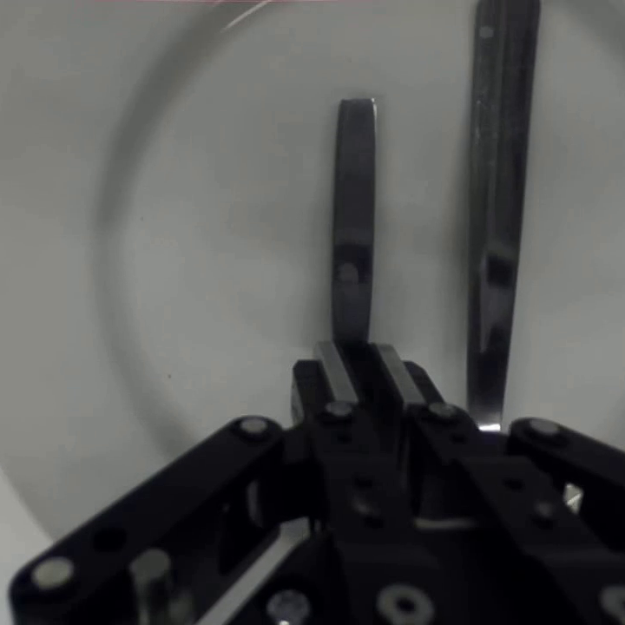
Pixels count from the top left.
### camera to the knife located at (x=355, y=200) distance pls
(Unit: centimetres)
about 17.1cm

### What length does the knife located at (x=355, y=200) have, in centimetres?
about 7.0cm

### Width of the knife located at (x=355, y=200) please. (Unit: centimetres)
about 1.2cm

